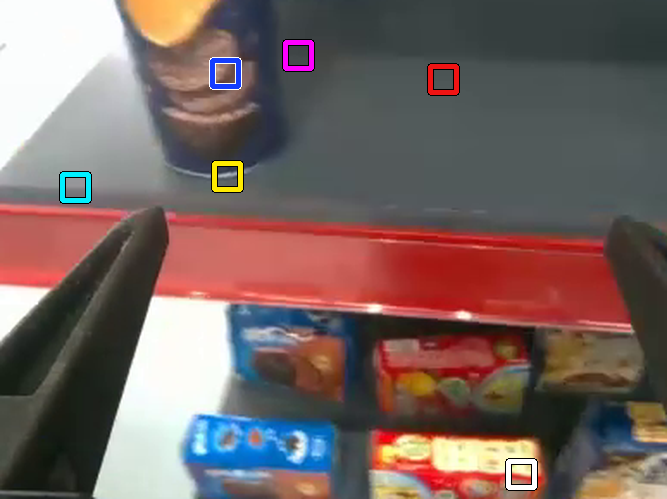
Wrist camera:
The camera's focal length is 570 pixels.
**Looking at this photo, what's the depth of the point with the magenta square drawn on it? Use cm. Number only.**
33.7

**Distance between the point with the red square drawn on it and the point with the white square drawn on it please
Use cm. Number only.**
33.1

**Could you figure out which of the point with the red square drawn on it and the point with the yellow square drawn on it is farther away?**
point with the red square drawn on it

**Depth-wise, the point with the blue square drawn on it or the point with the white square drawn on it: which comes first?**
point with the blue square drawn on it

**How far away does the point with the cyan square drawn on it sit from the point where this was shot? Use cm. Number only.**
25.2

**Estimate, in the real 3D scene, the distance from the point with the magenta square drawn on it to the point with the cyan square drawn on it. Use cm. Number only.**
15.4

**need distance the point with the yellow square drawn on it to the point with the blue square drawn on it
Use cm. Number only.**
4.6

